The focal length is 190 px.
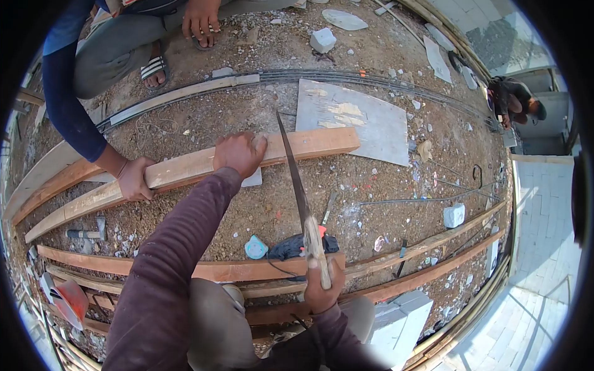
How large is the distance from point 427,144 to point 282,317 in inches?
38.44

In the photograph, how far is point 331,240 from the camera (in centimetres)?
62.5

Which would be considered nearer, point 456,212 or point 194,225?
point 194,225

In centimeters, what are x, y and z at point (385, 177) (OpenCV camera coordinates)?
(35.3, -3.7, 71.5)

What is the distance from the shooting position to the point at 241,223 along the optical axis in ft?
1.923

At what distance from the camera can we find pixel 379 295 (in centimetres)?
63.9

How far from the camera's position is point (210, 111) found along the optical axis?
56.7 cm

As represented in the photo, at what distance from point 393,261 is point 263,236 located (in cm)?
51.8

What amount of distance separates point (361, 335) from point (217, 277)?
0.486 m

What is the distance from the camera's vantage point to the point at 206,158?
1.364 ft

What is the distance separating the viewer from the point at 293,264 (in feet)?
1.901

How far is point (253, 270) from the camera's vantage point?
544 millimetres

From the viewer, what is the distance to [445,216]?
83.0 centimetres

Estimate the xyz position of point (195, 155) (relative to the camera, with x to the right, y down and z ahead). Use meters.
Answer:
(-0.242, -0.076, 0.413)

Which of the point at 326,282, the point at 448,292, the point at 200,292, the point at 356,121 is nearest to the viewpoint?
the point at 200,292

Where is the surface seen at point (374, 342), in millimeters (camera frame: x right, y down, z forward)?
(336, 654, 561)

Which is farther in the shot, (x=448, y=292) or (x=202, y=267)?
(x=448, y=292)

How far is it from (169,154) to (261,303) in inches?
24.44

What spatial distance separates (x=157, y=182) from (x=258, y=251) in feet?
1.177

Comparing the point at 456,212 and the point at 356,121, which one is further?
the point at 456,212

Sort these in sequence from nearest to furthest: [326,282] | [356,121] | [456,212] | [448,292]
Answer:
[326,282] < [356,121] < [456,212] < [448,292]

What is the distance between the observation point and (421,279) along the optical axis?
27.68 inches

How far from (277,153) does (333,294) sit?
326 millimetres
